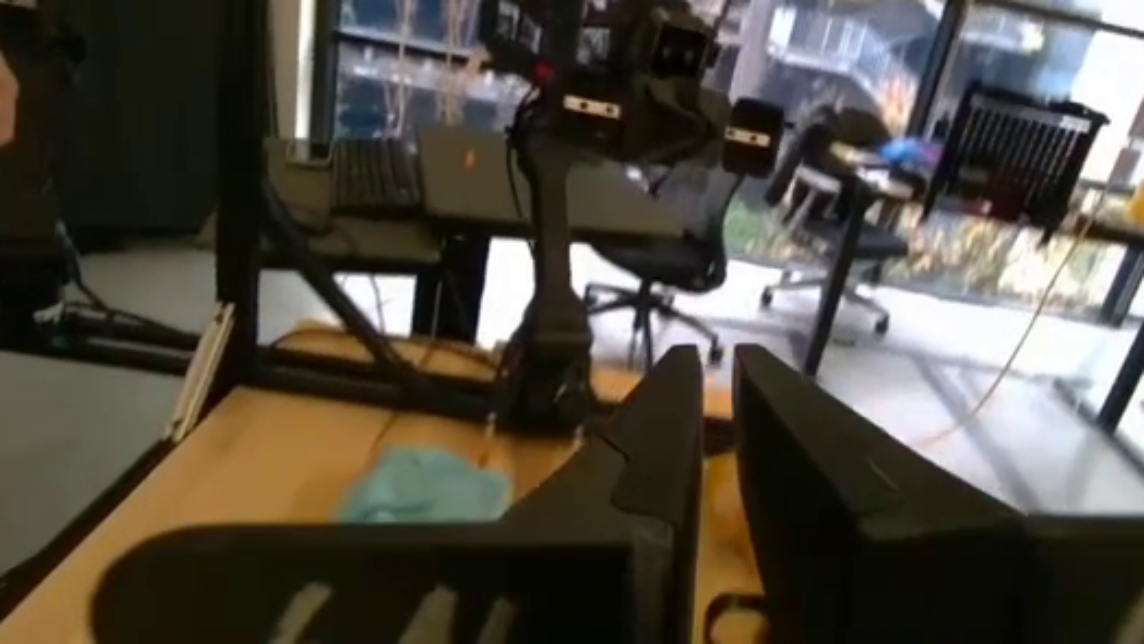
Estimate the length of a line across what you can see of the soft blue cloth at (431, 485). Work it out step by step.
Physical size ≈ 15.0 cm
Opposite edges: (356, 485), (509, 485)
Size in the image = 509 − 356 = 153 px
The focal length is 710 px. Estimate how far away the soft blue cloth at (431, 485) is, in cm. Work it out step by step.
Depth = focal length × physical size / size in the image = 710 × 15.0 / 153 = 69.6 cm
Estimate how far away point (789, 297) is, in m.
3.86
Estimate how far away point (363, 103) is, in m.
3.82
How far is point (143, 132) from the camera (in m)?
2.89
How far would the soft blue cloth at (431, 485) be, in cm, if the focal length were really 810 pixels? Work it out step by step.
Depth = focal length × physical size / size in the image = 810 × 15.0 / 153 = 79.4 cm
